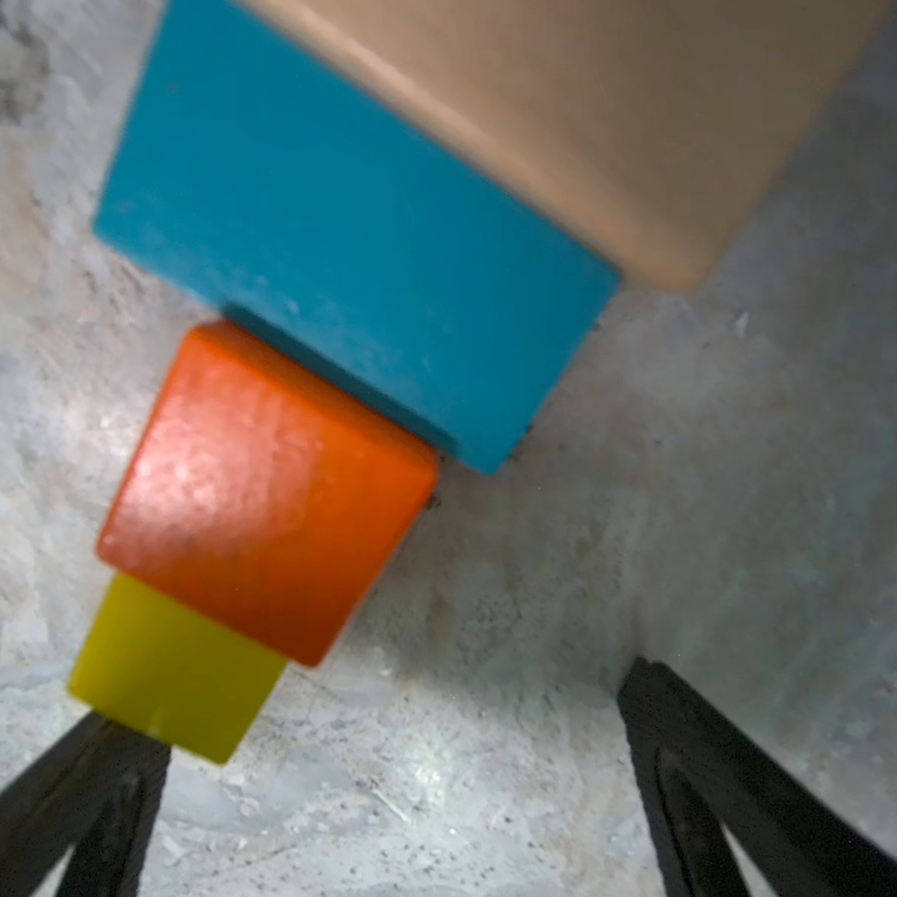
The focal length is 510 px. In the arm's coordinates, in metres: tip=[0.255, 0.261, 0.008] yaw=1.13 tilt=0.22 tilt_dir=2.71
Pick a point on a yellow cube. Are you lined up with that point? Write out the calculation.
Yellow cube: pixel (172, 674)
Spot straight below the gripper: (394, 712)
Error right in the image ≈ -0.031 m
Error up in the image ≈ 0.025 m
Image right, in the arm's axes = (cos(yaw), sin(yaw)) = (cos(1.13), sin(1.13)) = (0.427, 0.904)
Image up, in the arm's axes = (-sin(yaw), cos(yaw)) = (-0.904, 0.427)
Move = error right × image right + error up × image up = -0.031 × (0.427, 0.904) + 0.025 × (-0.904, 0.427) = (-0.036, -0.017) m
Goal = tip + move = (0.255, 0.261) + (-0.036, -0.017) = (0.219, 0.244) m
Distance to move = √((-0.036)² + (-0.017)²) = 0.040 m
Lined up (within 0.02 m)? 0.040 ≥ 0.02, so no
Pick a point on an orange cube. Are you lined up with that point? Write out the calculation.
Orange cube: pixel (276, 487)
Spot straight below the gripper: (394, 712)
Error right in the image ≈ -0.014 m
Error up in the image ≈ 0.053 m
Image right, in the arm's axes = (cos(yaw), sin(yaw)) = (cos(1.13), sin(1.13)) = (0.427, 0.904)
Image up, in the arm's axes = (-sin(yaw), cos(yaw)) = (-0.904, 0.427)
Move = error right × image right + error up × image up = -0.014 × (0.427, 0.904) + 0.053 × (-0.904, 0.427) = (-0.054, 0.010) m
Goal = tip + move = (0.255, 0.261) + (-0.054, 0.010) = (0.201, 0.271) m
Distance to move = √((-0.054)² + 0.010²) = 0.055 m
Lined up (within 0.02 m)? 0.055 ≥ 0.02, so no
